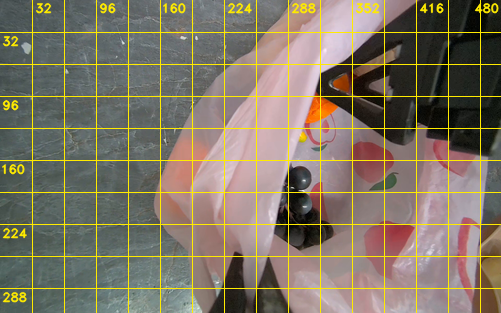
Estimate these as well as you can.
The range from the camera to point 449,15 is 0.077 meters.
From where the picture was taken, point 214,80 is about 0.196 meters away.
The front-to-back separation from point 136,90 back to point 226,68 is 0.034 meters.
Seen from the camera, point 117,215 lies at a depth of 0.143 meters.
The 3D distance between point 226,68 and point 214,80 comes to 0.022 meters.
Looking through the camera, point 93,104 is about 0.157 meters away.
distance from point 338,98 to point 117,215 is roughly 0.198 meters
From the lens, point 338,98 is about 0.136 meters away.
